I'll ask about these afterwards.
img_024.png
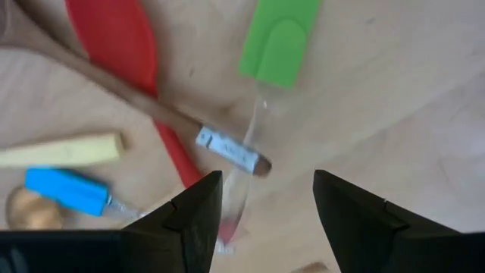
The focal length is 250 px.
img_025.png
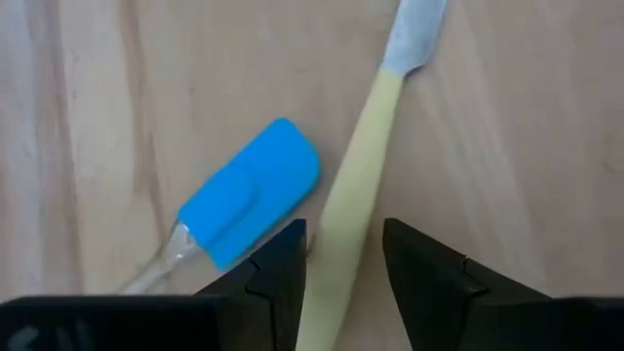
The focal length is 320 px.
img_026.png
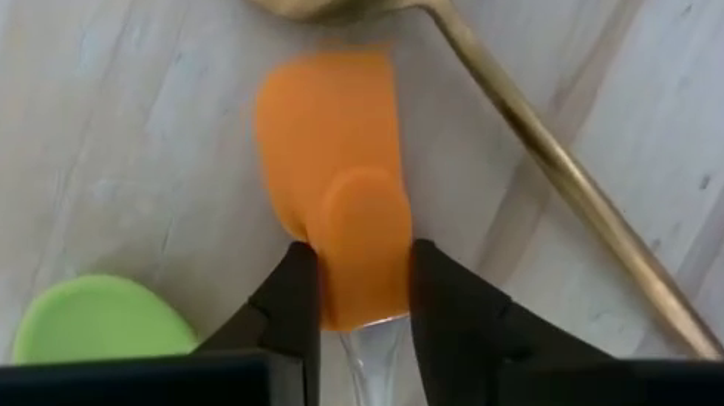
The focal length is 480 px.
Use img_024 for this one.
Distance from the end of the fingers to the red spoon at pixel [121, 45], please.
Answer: 10.6cm
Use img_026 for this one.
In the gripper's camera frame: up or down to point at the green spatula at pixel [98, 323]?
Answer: down
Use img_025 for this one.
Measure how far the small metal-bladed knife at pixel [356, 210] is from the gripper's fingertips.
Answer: 1.0cm
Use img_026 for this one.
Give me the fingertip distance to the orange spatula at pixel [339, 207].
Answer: 1.7cm
